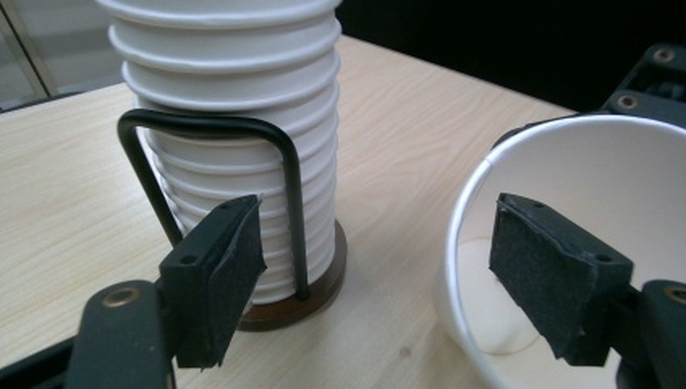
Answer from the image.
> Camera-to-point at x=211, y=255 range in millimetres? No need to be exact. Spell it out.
seventy-two millimetres
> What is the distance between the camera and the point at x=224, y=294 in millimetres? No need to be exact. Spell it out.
seventy-six millimetres
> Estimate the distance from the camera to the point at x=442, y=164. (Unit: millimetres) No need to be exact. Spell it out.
three hundred twenty-eight millimetres
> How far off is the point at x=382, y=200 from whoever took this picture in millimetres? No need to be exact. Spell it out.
two hundred eighty-seven millimetres
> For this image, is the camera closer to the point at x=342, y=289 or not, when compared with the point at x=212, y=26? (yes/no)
no
